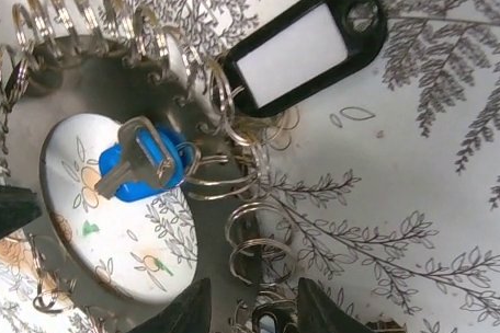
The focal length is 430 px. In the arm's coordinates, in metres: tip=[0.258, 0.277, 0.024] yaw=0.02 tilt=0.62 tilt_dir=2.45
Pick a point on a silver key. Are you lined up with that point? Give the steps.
Silver key: pixel (136, 167)
Where the gripper would land, going straight down: (264, 275)
Error right in the image ~ -0.049 m
Error up in the image ~ 0.035 m
Image right, in the arm's axes = (cos(yaw), sin(yaw)) = (cos(0.02), sin(0.02)) = (1.000, 0.020)
Image up, in the arm's axes = (-sin(yaw), cos(yaw)) = (-0.020, 1.000)
Move = error right * image right + error up * image up = -0.049 * (1.000, 0.020) + 0.035 * (-0.020, 1.000) = (-0.050, 0.034) m
Target = tip + move = (0.258, 0.277) + (-0.050, 0.034) = (0.208, 0.311) m
Length of the move = sqrt((-0.050)**2 + 0.034**2) = 0.060 m
Lined up (within 0.02 m)? 0.060 >= 0.02, so no
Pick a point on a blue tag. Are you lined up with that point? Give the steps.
Blue tag: pixel (128, 193)
Where the gripper would land, going straight down: (264, 275)
Error right in the image ~ -0.058 m
Error up in the image ~ 0.022 m
Image right, in the arm's axes = (cos(yaw), sin(yaw)) = (cos(0.02), sin(0.02)) = (1.000, 0.020)
Image up, in the arm's axes = (-sin(yaw), cos(yaw)) = (-0.020, 1.000)
Move = error right * image right + error up * image up = -0.058 * (1.000, 0.020) + 0.022 * (-0.020, 1.000) = (-0.058, 0.021) m
Target = tip + move = (0.258, 0.277) + (-0.058, 0.021) = (0.200, 0.298) m
Length of the move = sqrt((-0.058)**2 + 0.021**2) = 0.062 m
Lined up (within 0.02 m)? 0.062 >= 0.02, so no
